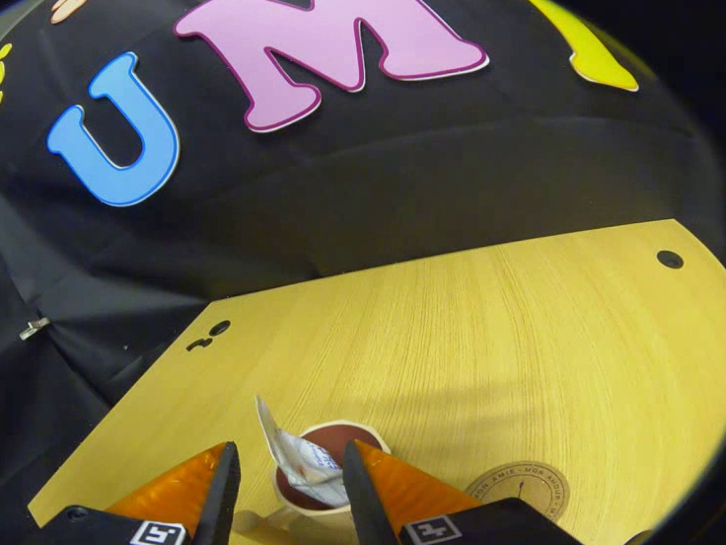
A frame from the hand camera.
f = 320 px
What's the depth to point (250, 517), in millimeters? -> ~131mm
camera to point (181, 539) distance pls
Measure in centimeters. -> ~4.2cm
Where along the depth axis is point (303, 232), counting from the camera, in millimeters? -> ~546mm
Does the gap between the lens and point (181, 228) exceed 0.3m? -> Yes
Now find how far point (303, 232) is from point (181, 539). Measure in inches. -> ~21.0in
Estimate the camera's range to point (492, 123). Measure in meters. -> ~0.385m
